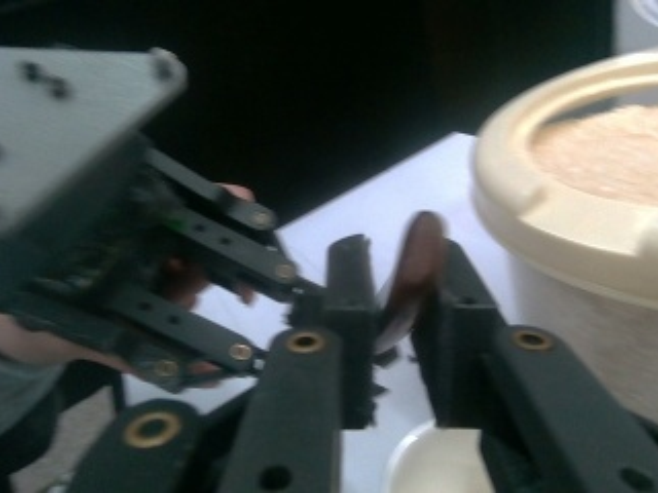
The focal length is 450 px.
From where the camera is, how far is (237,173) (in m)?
1.237

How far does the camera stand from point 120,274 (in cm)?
14.9

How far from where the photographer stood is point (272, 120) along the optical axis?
1.235m

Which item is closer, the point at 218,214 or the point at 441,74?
the point at 218,214

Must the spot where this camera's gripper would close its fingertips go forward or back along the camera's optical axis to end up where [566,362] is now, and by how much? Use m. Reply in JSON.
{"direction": "back", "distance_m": 0.050}

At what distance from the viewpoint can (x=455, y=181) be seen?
50.7 centimetres

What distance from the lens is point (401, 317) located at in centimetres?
8.7

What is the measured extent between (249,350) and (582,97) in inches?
8.65

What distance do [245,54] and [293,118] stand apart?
0.682ft

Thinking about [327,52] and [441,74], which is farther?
[441,74]

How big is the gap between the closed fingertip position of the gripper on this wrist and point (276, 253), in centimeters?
5.6

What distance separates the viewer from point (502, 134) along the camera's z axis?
0.210 m

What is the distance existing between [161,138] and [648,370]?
1134 millimetres

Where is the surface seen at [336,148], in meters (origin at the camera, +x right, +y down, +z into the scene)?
(0.024, -0.296, 1.357)

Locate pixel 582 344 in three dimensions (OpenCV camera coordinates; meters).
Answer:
(0.104, 0.040, 0.177)

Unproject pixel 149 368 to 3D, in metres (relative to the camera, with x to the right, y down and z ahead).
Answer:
(-0.053, 0.036, 0.135)

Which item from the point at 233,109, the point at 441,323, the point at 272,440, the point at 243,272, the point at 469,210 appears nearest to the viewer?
the point at 272,440

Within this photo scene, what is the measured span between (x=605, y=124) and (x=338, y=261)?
8.00 inches

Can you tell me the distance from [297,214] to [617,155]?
3.959 ft

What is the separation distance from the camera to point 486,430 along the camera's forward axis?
76 millimetres

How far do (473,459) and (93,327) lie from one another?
162mm

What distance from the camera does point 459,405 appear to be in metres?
0.077

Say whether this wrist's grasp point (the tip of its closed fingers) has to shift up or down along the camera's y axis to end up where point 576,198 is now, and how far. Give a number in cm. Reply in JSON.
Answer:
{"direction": "up", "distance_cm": 2.4}

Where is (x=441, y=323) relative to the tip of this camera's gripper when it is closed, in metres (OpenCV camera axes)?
(0.005, 0.007, -0.037)

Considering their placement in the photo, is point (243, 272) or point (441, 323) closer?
point (441, 323)

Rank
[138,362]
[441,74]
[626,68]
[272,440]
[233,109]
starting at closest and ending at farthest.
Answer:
[272,440] < [138,362] < [626,68] < [233,109] < [441,74]

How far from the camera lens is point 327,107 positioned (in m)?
1.300
